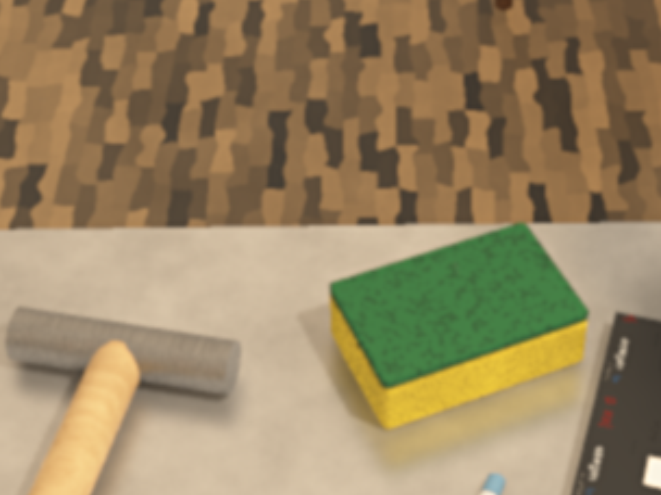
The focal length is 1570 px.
Q: Tell me how far into the scene the spot at pixel x=70, y=422 sits, measured from the camera. Use inches.
A: 28.7 inches.
Q: checking depth order, the spot at pixel x=98, y=265 or the hammer located at x=68, y=474 nearer the camera?
A: The hammer located at x=68, y=474.
Q: the camera and the sponge located at x=457, y=324 more than 20 inches apart? Answer yes or no.
A: Yes.
Q: How much distance separates the camera from the spot at pixel x=103, y=263? Use inches.
A: 32.9 inches.
